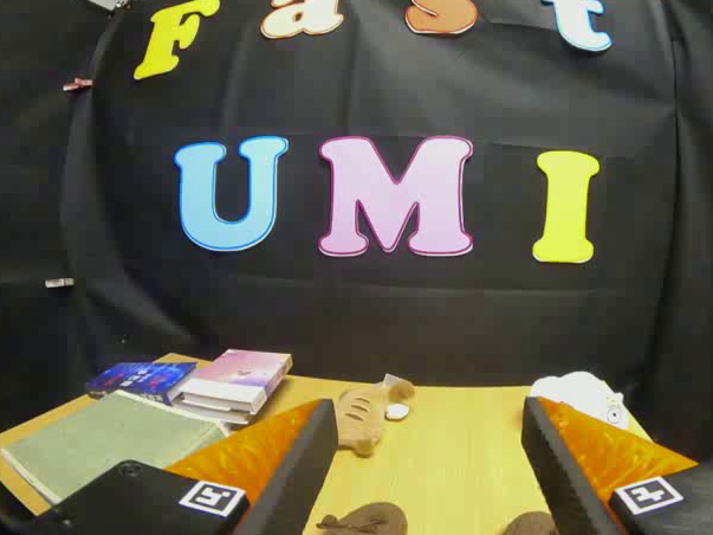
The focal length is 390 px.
The depth of the dark blue book at pixel (141, 381) is 74 cm.
The difference in camera distance, the tan plush toy at pixel (370, 411) minus the wooden table at pixel (451, 469), is 12 cm.
The extra depth of the surface at (129, 199) over the surface at (522, 236) is 18 cm.
The surface at (229, 352) sits 85 cm from the camera.
When the surface at (347, 244) and the surface at (381, 420) are compared by distance to the camera, the closer is the surface at (381, 420).
